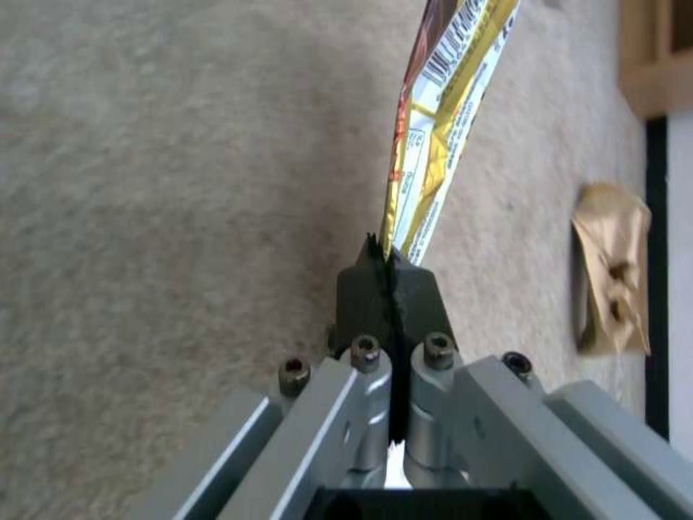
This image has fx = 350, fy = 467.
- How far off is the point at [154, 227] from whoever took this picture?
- approximately 10.9 cm
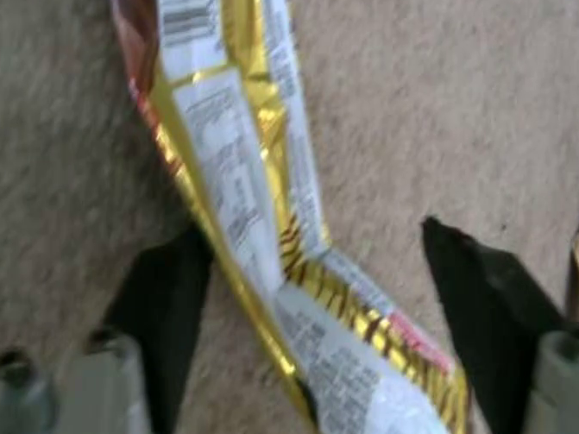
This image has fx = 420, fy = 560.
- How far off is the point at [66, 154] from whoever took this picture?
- approximately 10.4 cm
